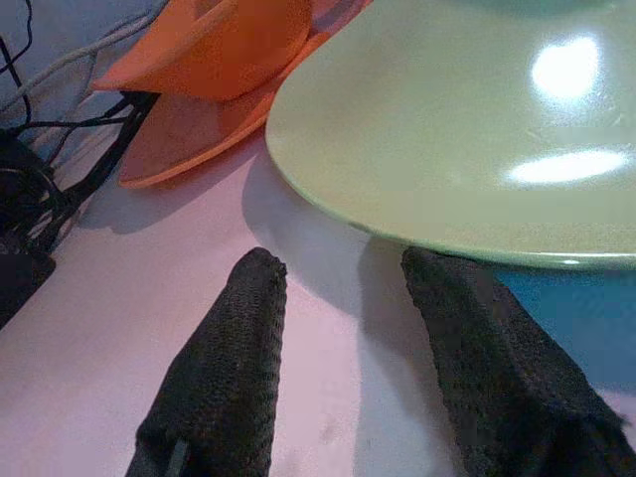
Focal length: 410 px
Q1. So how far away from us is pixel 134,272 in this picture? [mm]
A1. 208 mm

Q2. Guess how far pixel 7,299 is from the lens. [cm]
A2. 26.6 cm

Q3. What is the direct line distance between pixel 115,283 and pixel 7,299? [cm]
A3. 11.5 cm

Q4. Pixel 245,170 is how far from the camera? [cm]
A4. 20.9 cm

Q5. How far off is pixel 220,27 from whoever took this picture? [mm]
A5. 203 mm

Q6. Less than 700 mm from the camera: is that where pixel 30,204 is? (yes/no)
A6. yes

